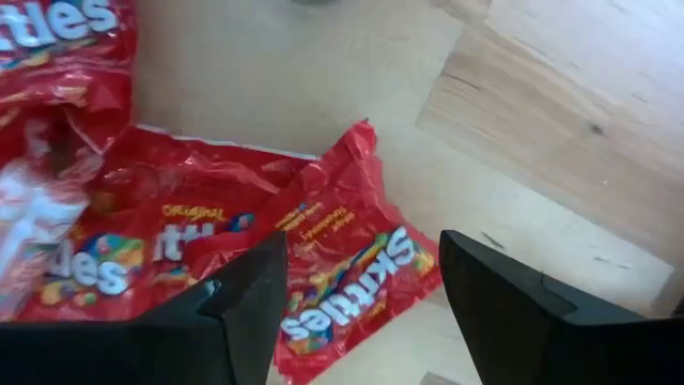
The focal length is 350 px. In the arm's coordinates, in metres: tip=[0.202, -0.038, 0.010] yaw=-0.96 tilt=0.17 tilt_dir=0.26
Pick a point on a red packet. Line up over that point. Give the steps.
Red packet: at (179, 188)
Going straight down, the gripper lands at: (369, 240)
Offset right in the image ≈ -0.063 m
Offset up in the image ≈ 0.018 m
Image right, in the arm's axes = (cos(yaw), sin(yaw)) = (cos(-0.96), sin(-0.96)) = (0.574, -0.819)
Image up, in the arm's axes = (-sin(yaw), cos(yaw)) = (0.819, 0.574)
Move = offset right × image right + offset up × image up = -0.063 × (0.574, -0.819) + 0.018 × (0.819, 0.574) = (-0.021, 0.062) m
Goal = tip + move = (0.202, -0.038) + (-0.021, 0.062) = (0.181, 0.024) m
Distance to move = √((-0.021)² + 0.062²) = 0.065 m
Already lined up (within 0.02 m)? 0.065 ≥ 0.02, so no
